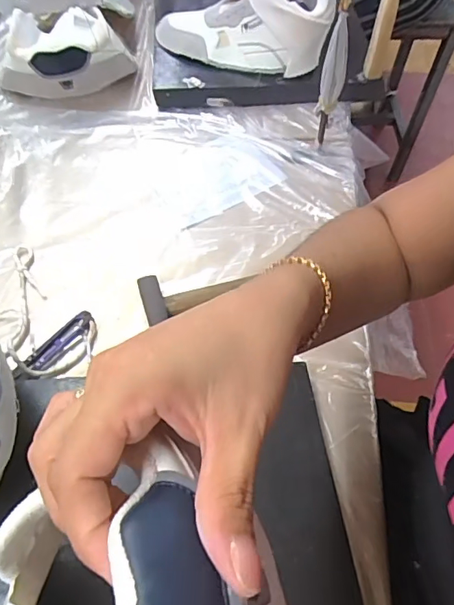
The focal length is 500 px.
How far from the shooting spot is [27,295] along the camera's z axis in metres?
0.49

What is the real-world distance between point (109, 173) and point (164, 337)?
452mm

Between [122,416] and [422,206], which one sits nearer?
[122,416]

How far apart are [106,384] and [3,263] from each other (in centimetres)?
39.6

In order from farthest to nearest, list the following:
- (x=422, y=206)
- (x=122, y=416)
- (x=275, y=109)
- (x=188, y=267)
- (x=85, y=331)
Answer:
1. (x=275, y=109)
2. (x=188, y=267)
3. (x=85, y=331)
4. (x=422, y=206)
5. (x=122, y=416)

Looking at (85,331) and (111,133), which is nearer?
(85,331)

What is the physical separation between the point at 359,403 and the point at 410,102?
149.4 cm

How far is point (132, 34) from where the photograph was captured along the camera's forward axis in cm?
72.4

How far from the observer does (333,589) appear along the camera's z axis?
0.35 meters

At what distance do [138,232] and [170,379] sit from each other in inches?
15.48

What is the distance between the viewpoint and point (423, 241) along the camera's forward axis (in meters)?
0.32

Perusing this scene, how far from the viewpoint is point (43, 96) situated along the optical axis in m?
0.66

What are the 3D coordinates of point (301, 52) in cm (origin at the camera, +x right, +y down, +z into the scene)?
(9.4, -31.4, 63.9)

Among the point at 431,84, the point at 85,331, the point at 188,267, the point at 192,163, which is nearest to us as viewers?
the point at 85,331

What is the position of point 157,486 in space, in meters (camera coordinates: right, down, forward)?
(-0.025, 0.065, 0.176)

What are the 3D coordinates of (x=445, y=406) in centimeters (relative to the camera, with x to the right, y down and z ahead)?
(11.4, 5.5, 26.3)

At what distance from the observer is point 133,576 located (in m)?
0.15

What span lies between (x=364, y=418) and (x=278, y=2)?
1.626 feet

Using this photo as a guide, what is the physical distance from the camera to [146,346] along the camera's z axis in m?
0.18

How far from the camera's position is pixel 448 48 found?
4.221ft

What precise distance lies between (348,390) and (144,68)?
527 millimetres

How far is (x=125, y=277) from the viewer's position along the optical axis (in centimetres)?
50.6
